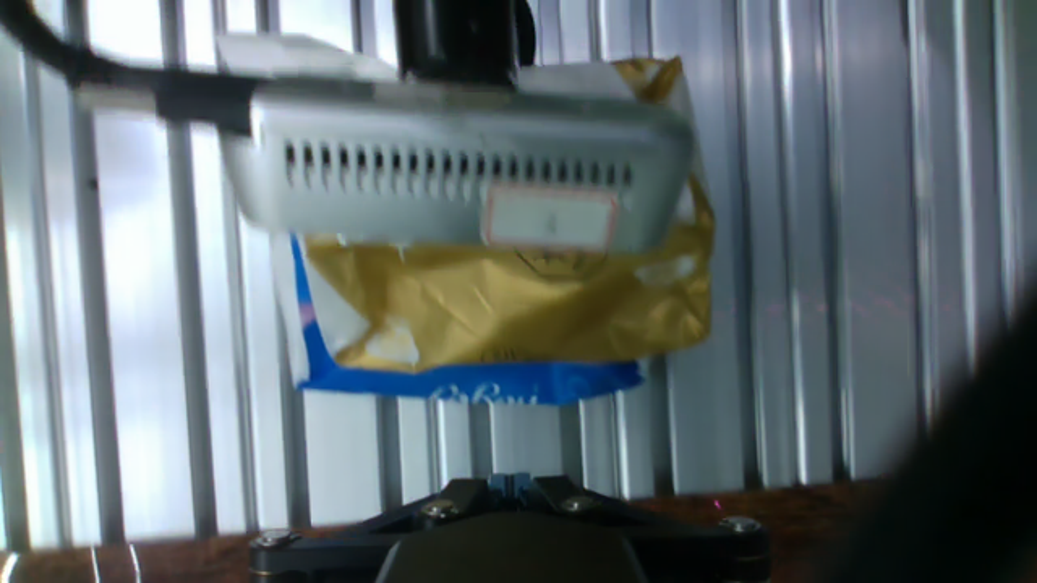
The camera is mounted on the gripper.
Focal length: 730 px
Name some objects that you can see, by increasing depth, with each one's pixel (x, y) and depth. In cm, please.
white vented device: [360, 161]; 13.0 cm
gold foil bag: [423, 306]; 24.6 cm
blue plastic bag: [522, 382]; 28.7 cm

